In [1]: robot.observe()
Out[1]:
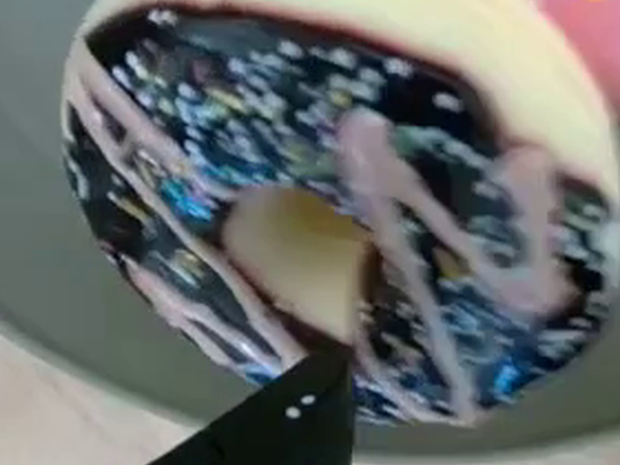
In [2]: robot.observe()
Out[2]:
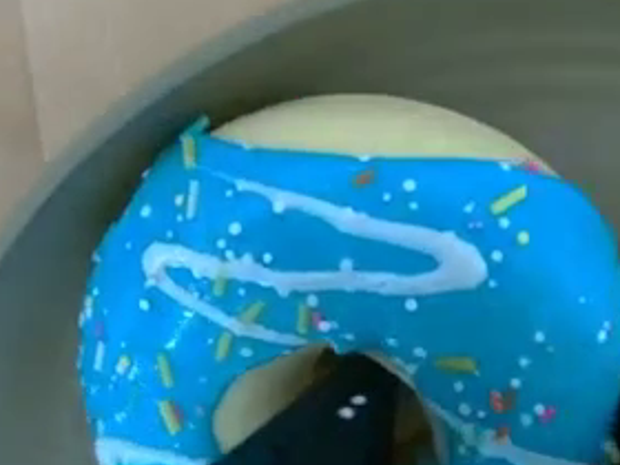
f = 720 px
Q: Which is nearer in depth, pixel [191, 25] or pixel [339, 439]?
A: Pixel [339, 439].
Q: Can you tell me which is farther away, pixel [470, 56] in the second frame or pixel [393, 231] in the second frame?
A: Pixel [470, 56] in the second frame.
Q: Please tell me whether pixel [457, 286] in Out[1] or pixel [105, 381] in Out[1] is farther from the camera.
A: Pixel [105, 381] in Out[1].
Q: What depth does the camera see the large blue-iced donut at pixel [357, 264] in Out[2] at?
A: 8.5 centimeters.
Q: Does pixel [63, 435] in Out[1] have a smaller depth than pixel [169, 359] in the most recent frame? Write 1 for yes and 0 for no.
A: 0
